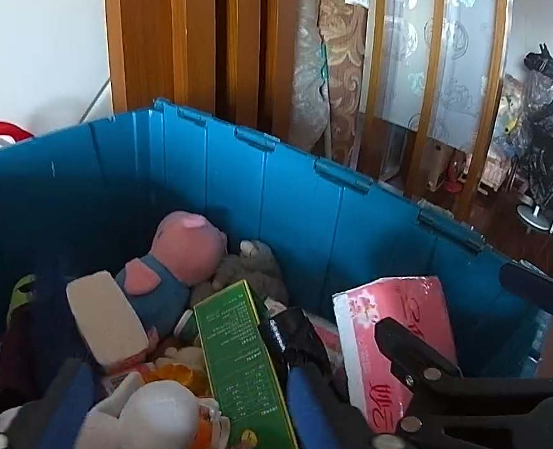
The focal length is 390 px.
### Please tell me the depth of the soft white duck toy at <150, 427> as seen from the camera. Use a full sentence.
From where the picture was taken, the soft white duck toy at <150, 427> is about 16.8 centimeters away.

### Please tell me the depth of pixel <55, 441> as seen from the camera. Use a full sentence.
From where the picture was taken, pixel <55, 441> is about 7.0 centimeters away.

### Please tell me the depth of pixel <465, 248> as seen from the camera. Use a full sentence.
From where the picture was taken, pixel <465, 248> is about 29.8 centimeters away.

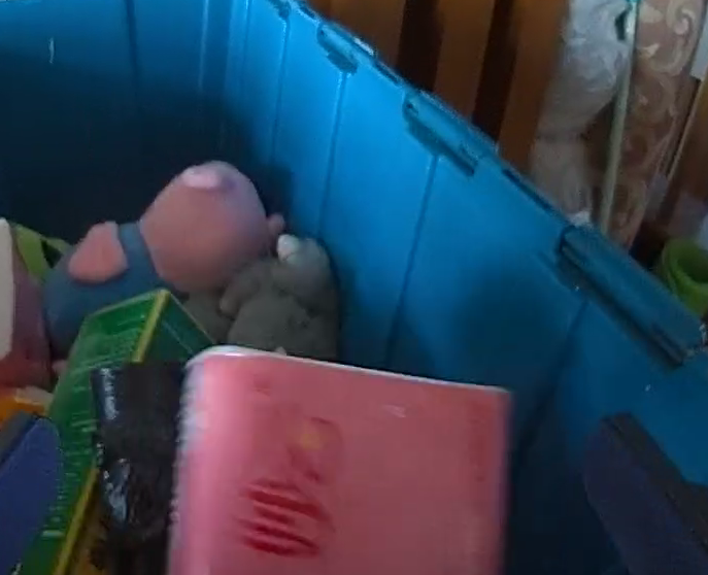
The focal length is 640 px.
### Please tell me the depth of the pink tissue pack at <337, 569> as seen from the camera. Use a full sentence.
From where the picture was taken, the pink tissue pack at <337, 569> is about 15.0 centimeters away.

### Please tell me the depth of the blue plastic crate at <438, 188> as seen from the camera. Use a full sentence.
From where the picture was taken, the blue plastic crate at <438, 188> is about 27.5 centimeters away.

### Please tell me the depth of pixel <480, 560> as seen from the camera. Use a full sentence.
From where the picture was taken, pixel <480, 560> is about 16.1 centimeters away.

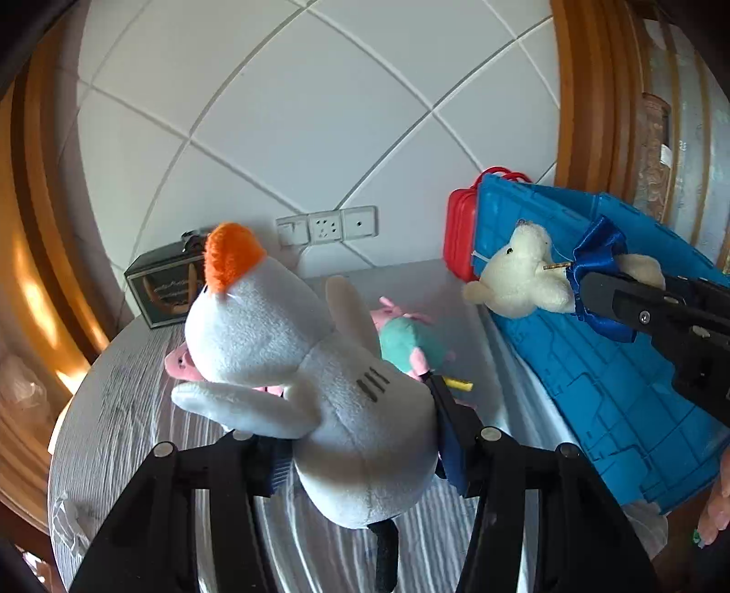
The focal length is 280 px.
### Please tell me the depth of the white wall at <320, 114> as seen from the camera. Use a full sentence.
From where the picture was taken, the white wall at <320, 114> is about 52.2 centimeters away.

### Please tell me the depth of pixel <500, 345> as seen from the camera. Use a full sentence.
From where the picture was taken, pixel <500, 345> is about 50.6 centimeters away.

### Please tell me the depth of the socket panel at <328, 227> as seen from the camera. Use a full sentence.
From where the picture was taken, the socket panel at <328, 227> is about 68.6 centimeters away.

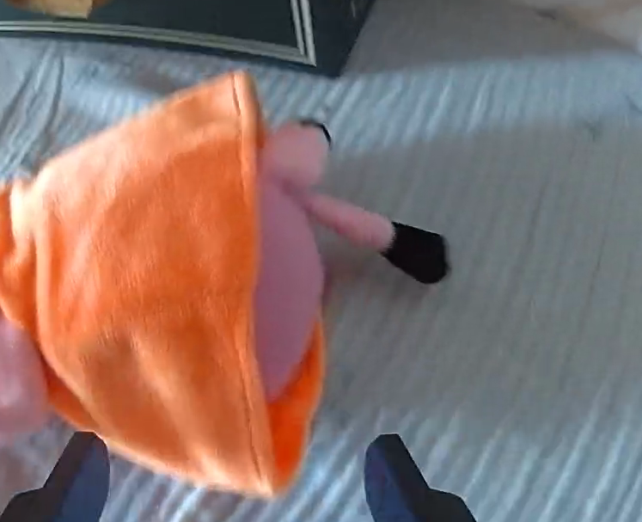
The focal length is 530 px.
### Please tell me the depth of the striped cloth at <633, 268> as seen from the camera. Use a full sentence.
From where the picture was taken, the striped cloth at <633, 268> is about 21.0 centimeters away.

### Please tell me the depth of pixel <336, 138> as seen from the camera. Use a full sentence.
From where the picture was taken, pixel <336, 138> is about 24.3 centimeters away.

### Please tell me the depth of pixel <632, 221> as seen from the camera. Use a full sentence.
From where the picture was taken, pixel <632, 221> is about 22.0 centimeters away.

